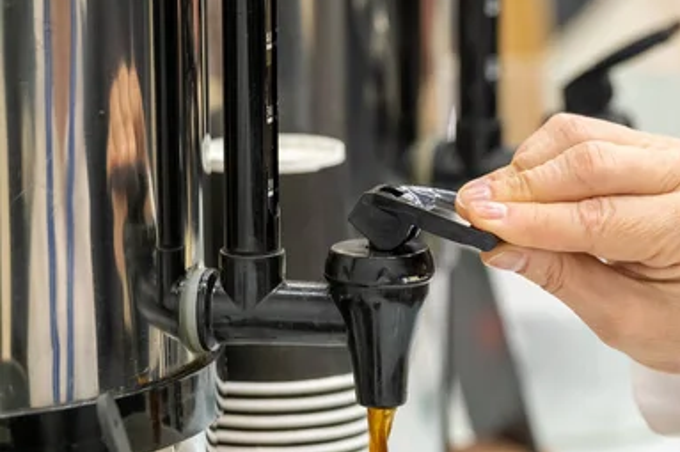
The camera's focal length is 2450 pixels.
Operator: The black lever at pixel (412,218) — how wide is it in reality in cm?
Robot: 1.9 centimetres
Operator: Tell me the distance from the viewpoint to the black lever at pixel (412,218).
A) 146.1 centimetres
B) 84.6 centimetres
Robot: B)
